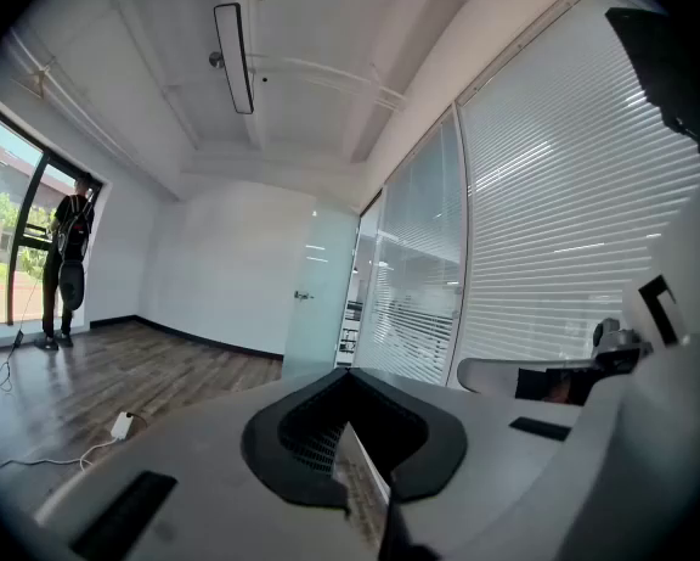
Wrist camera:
* **camera-to-surface at (265,299) distance (feet):** 7.9
* **the surface at (246,377) distance to camera (feet):** 5.5
* **farther one between the surface at (325,360) and the surface at (453,127):** surface at (325,360)
